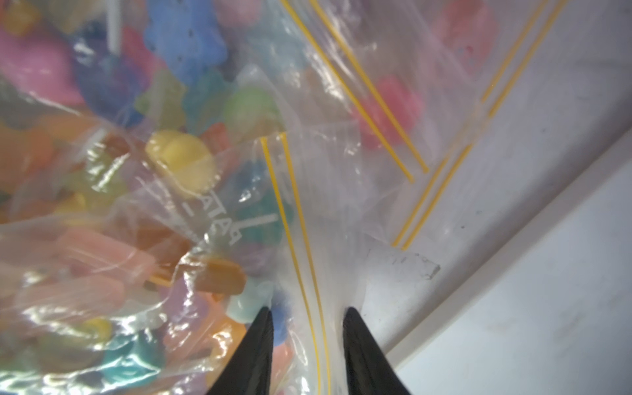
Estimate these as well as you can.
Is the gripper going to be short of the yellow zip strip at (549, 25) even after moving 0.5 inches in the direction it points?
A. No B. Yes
B.
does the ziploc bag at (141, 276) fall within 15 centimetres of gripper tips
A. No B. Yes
B.
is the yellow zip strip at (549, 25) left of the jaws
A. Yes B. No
B.
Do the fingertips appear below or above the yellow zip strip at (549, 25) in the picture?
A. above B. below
B.
